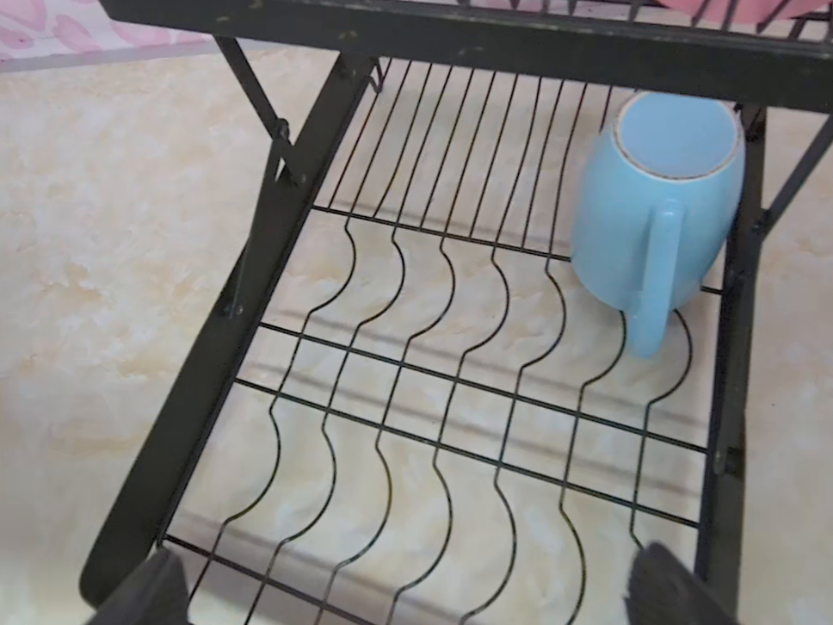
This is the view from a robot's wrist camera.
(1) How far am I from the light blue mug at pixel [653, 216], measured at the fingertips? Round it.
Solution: roughly 22 cm
